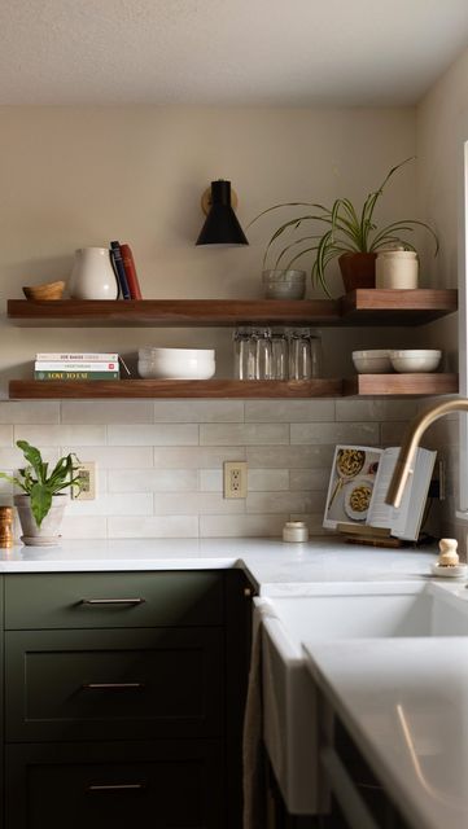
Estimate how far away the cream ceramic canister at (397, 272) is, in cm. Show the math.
Edges: (375, 269), (418, 269)
Real size ≈ 13.5 cm
Size in pixels = 418 - 375 = 43 px
Focal length ≈ 1080 px
Depth = focal length · real size / size in pixels = 1080 · 13.5 / 43 = 339.1 cm
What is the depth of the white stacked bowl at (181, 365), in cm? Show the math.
Edges: (137, 363), (215, 363)
Real size ≈ 24.9 cm
Size in pixels = 215 - 137 = 78 px
Depth = focal length · real size / size in pixels = 1080 · 24.9 / 78 = 344.8 cm
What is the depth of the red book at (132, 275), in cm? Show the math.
Edges: (124, 244), (137, 300)
Real size ≈ 18.9 cm
Size in pixels = √((137 - 124)² + (300 - 244)²) = 57 px
Depth = focal length · real size / size in pixels = 1080 · 18.9 / 57 = 358.1 cm
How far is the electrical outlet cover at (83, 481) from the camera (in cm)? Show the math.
Edges: (83, 462), (83, 500)
Real size ≈ 13.1 cm
Size in pixels = 500 - 462 = 38 px
Depth = focal length · real size / size in pixels = 1080 · 13.1 / 38 = 372.3 cm
